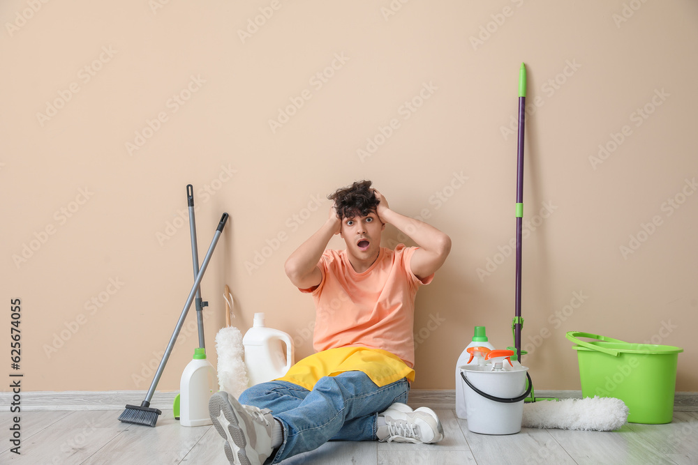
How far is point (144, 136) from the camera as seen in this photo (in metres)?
2.06

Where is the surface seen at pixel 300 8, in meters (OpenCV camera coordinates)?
(-0.19, -0.86, 2.03)

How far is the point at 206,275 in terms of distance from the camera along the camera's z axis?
204 centimetres

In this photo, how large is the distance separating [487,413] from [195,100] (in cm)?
153

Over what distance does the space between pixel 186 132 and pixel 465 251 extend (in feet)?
3.83

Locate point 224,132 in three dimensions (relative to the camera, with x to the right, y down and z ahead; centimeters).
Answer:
(-48, -39, 204)

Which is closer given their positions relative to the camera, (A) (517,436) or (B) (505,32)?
(A) (517,436)

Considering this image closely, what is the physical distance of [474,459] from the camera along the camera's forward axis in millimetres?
1337

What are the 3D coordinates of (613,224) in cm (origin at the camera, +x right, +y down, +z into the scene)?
(98, -3, 196)

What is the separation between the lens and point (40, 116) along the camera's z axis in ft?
6.82

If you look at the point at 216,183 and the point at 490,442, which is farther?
the point at 216,183

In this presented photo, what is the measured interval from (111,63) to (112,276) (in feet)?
2.74

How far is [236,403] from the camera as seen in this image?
45.6 inches

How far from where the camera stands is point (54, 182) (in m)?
2.07

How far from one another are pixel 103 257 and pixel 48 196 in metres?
0.33

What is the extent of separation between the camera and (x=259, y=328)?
6.26 feet

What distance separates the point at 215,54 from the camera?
80.7 inches

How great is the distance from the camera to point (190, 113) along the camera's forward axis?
2053 millimetres

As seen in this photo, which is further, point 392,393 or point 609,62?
point 609,62

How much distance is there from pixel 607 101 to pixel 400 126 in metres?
0.77

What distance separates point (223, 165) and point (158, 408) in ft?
3.13
